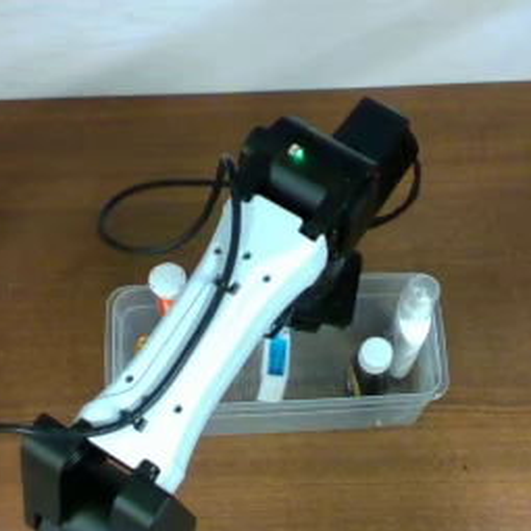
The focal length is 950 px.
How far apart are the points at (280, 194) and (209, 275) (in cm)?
6.4
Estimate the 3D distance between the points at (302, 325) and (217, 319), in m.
0.218
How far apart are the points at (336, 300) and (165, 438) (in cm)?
25.6
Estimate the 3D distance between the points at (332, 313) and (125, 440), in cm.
25.8
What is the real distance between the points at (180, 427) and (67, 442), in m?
0.062
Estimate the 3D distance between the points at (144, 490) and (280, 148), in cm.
21.6
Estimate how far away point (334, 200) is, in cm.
55.2
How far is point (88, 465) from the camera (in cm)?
59.1
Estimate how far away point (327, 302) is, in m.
0.734
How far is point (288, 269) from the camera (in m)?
0.548
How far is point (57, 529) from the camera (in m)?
0.579
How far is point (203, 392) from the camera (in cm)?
53.4
